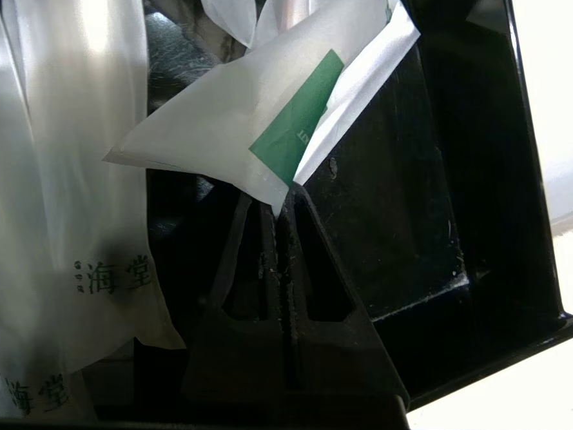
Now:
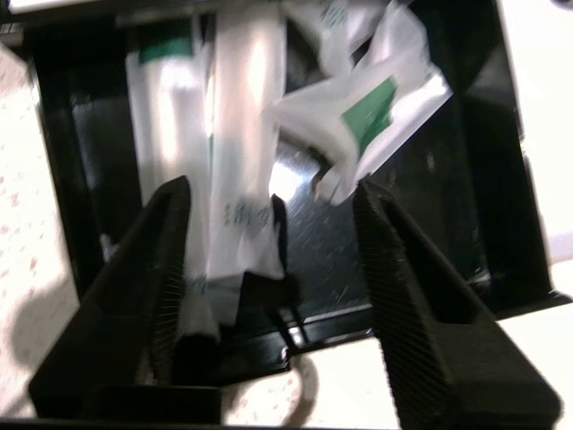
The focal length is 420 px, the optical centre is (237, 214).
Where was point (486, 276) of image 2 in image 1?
[465, 280]
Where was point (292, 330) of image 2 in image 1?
hidden
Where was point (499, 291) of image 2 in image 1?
[485, 304]
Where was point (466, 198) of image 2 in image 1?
[436, 182]
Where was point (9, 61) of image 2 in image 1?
out of view
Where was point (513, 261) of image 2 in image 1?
[505, 270]
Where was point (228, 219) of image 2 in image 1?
[80, 284]
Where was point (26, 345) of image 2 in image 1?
out of view
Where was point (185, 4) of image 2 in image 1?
out of view
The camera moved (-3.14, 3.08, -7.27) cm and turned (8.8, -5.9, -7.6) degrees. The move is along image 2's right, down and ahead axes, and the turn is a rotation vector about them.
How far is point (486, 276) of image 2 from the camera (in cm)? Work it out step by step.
Same point in image 1: (465, 280)
Lens distortion: small
Corrected for the turn = (465, 280) rotated by (-8.8, 5.9, 7.6) degrees = (520, 392)
Disparity in y = 392 - 276 = 116 px
Pixels from centre = 392 - 214 = 178 px
Depth = (focal length * move down - pixels from centre * move ahead) / disparity = (420 * 3.08 - 178 * (-7.27)) / 116 = (1293.6 - (-1294.06)) / 116 = 2587.66 / 116 = 22.3 cm
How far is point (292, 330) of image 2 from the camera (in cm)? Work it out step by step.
Same point in image 1: hidden, so can't triangulate
Estimated depth ≈ 21.5 cm
